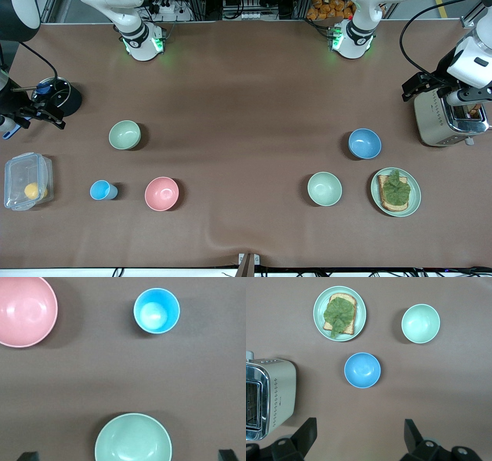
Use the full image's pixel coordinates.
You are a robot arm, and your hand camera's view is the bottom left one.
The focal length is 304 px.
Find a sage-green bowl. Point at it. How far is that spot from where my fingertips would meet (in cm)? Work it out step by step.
Where the fingertips would meet: pixel (130, 454), depth: about 16.4 cm
Sage-green bowl: pixel (133, 451), depth: about 57.2 cm
Ahead = object depth - fingertip depth = 57.2 - 16.4 = 40.8 cm
Right of the fingertips: about -2.0 cm
Down from the fingertips: about 14.3 cm
Total distance = sqrt(ahead^2 + right^2 + down^2) = sqrt(40.8^2 + (-2.0)^2 + 14.3^2) = 43.3 cm
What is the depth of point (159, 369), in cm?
58.3
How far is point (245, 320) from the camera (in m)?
0.59
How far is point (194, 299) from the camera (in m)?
0.59
